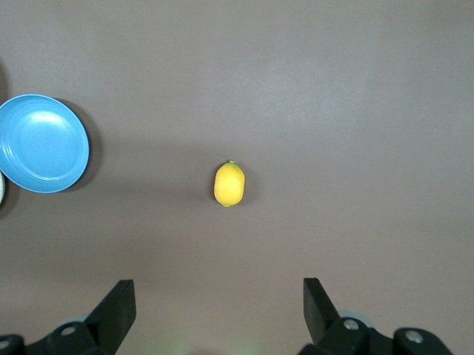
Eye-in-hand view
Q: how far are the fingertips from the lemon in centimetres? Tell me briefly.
Looks like 39.0 cm.

